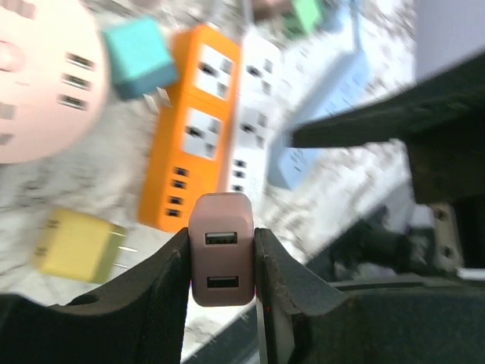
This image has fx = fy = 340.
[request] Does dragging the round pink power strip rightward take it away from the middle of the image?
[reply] no
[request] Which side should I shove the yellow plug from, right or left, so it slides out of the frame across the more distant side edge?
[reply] left
